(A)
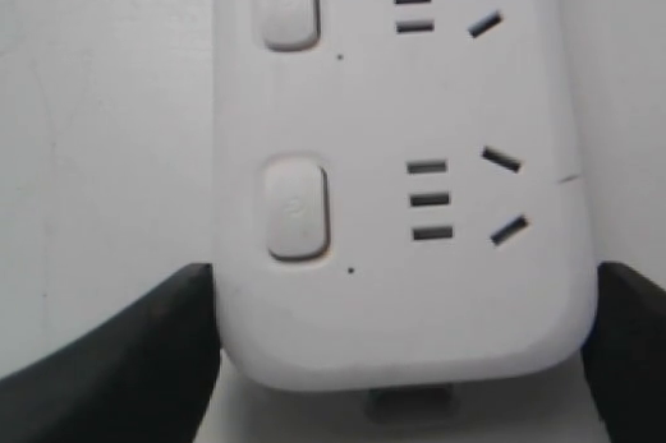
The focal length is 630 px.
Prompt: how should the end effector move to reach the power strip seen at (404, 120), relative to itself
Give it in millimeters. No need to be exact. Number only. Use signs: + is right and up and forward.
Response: -1, 39, 13

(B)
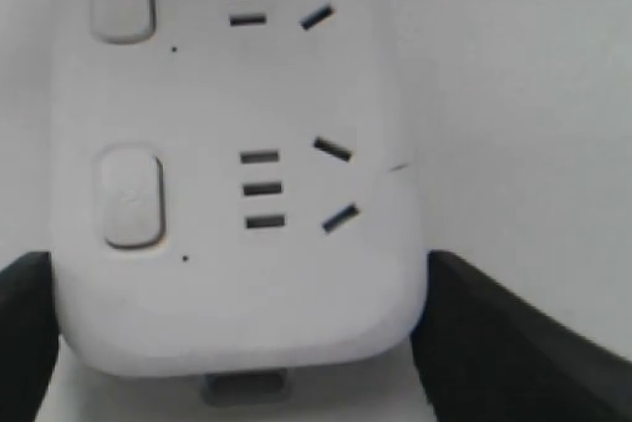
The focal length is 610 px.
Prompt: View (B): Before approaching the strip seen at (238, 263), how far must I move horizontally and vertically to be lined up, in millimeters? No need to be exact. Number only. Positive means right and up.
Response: -1, 16

